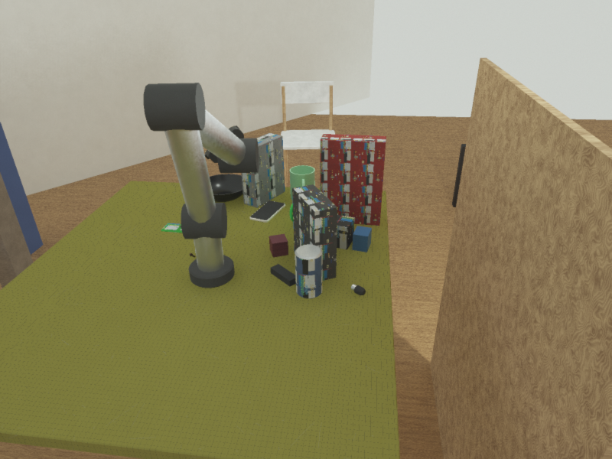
**Say the depth of the phone seen at [268, 211]. Round it. Use a full sentence.**
The camera is separated from the phone seen at [268, 211] by 1.5 metres.

**How far is the spot at pixel [198, 217] from where the picture was taken? Round it. Use a full sentence.**
The scene depth at the spot at pixel [198, 217] is 1.1 metres.

**At what distance from the camera does the block seen at [362, 239] appear? Round it. Use a full sentence.**
The photo places the block seen at [362, 239] at a depth of 1.3 metres.

**Between the cube seen at [278, 245] and the spot at pixel [270, 166], how much farther out is the latter? Round it. Use a full sentence.**
Relative to the camera, the spot at pixel [270, 166] is deeper than the cube seen at [278, 245] by 0.3 metres.

**2 metres — is the spot at pixel [398, 255] closer than that to the camera? Reply YES or NO.**
NO

**What's the depth of the spot at pixel [293, 340] in this frame? Round it. Use a full sentence.**
Measured from the camera, the spot at pixel [293, 340] is 1.0 metres away.

**The spot at pixel [324, 252] from the block seen at [362, 239], distance? Round it. Use a full sentence.**
A string stretched from the spot at pixel [324, 252] to the block seen at [362, 239] would measure 0.2 metres.

